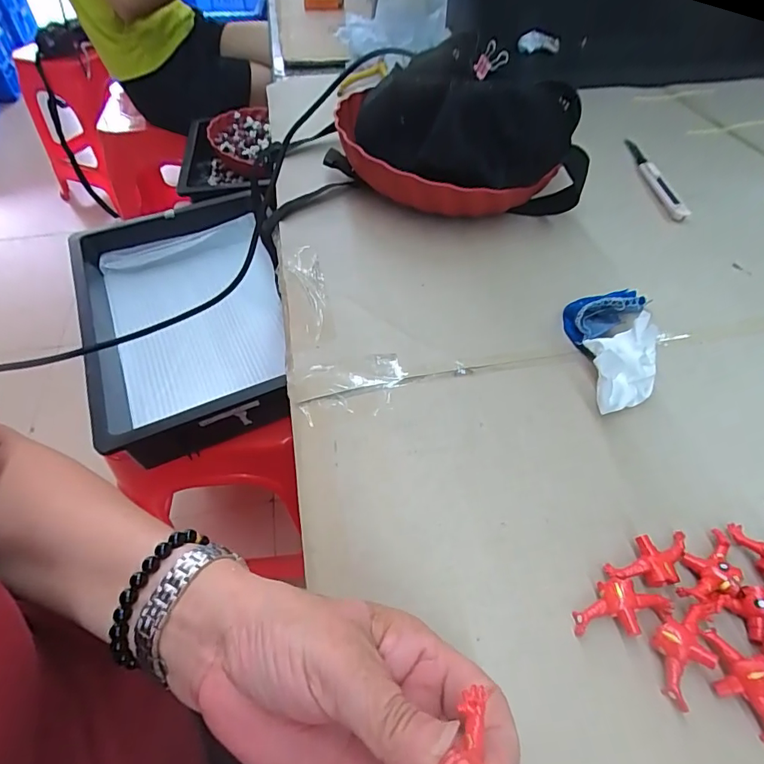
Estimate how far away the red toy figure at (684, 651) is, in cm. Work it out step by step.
Opposite edges: (684, 616), (687, 712)
Actual size ≈ 4.7 cm
Size in the image = √((687 - 684)² + (712 - 616)²) = 96 px
Focal length ≈ 470 px
Depth = focal length × actual size / size in the image = 470 × 4.7 / 96 = 23.0 cm
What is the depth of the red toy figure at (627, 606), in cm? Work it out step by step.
Opposite edges: (573, 612), (672, 611)
Actual size ≈ 5.0 cm
Size in the image = √((672 - 573)² + (612 - 611)²) = 99 px
Depth = focal length × actual size / size in the image = 470 × 5.0 / 99 = 23.7 cm
